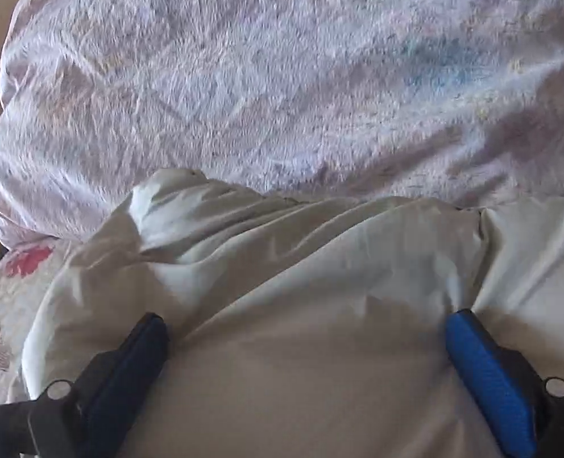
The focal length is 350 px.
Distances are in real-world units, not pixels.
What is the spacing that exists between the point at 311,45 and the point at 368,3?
0.165ft

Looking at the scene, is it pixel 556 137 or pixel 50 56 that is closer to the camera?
pixel 556 137

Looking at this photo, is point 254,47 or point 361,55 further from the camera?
point 254,47

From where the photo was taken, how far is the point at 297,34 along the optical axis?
21.2 centimetres

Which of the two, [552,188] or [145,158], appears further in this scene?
[145,158]

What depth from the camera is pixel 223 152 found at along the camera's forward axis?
0.24 metres

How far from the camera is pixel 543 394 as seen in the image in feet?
0.20

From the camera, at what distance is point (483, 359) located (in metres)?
0.09

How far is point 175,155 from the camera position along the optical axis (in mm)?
245

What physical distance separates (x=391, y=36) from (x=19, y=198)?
0.36m

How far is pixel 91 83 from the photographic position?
26.2 centimetres

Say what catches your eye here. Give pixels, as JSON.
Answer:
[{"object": "puffy beige jacket", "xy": [338, 305]}]

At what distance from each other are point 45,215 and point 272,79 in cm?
24.7

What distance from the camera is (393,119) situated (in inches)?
7.91

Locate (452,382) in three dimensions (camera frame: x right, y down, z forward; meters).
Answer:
(0.059, 0.054, 0.103)

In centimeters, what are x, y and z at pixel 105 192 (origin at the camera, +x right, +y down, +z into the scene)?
(-14.1, -2.8, 25.3)

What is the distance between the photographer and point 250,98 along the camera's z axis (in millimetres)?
230

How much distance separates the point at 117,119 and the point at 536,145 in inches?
12.45
